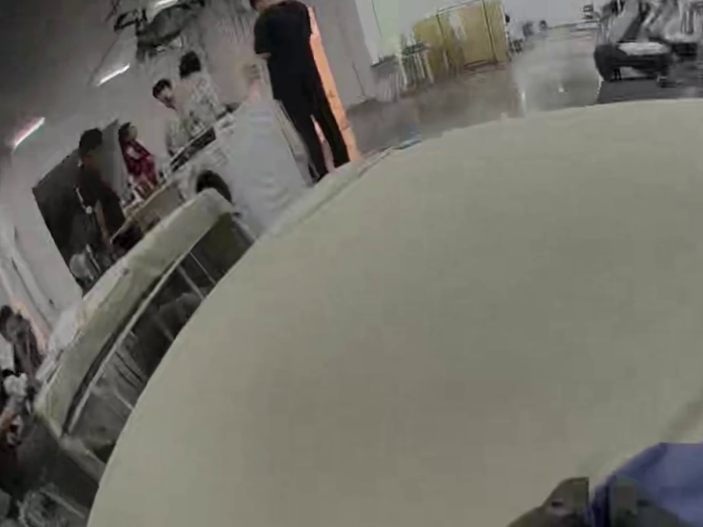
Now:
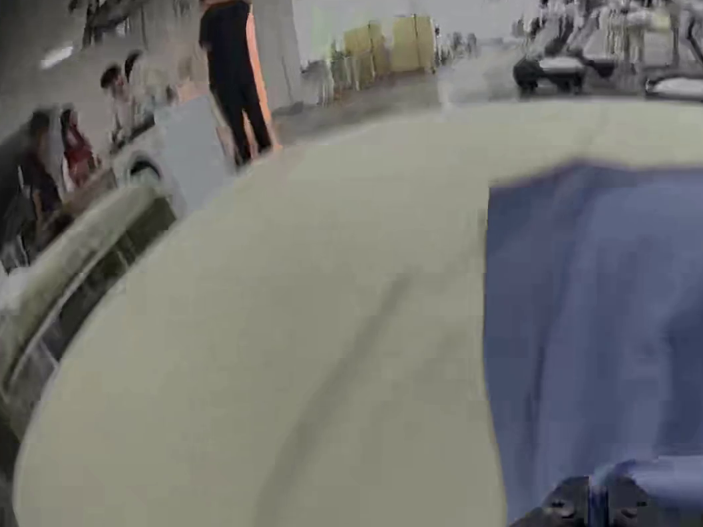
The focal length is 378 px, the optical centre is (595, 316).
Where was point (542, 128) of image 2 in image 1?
[679, 156]
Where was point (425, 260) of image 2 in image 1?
[597, 469]
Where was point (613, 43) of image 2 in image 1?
[695, 23]
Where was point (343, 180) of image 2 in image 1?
[427, 241]
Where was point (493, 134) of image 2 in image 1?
[618, 164]
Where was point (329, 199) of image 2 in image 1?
[413, 278]
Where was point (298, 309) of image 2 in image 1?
out of view
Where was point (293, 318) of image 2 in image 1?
out of view
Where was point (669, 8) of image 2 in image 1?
out of view
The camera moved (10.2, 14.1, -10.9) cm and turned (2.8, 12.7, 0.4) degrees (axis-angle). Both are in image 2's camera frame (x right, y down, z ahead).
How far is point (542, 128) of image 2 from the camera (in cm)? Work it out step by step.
Match in image 1: (679, 156)
Lens distortion: too large to triangulate
Estimated depth ≈ 63.8 cm
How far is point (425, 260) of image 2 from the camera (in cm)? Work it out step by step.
Match in image 1: (597, 469)
Lens distortion: too large to triangulate
Estimated depth ≈ 29.7 cm
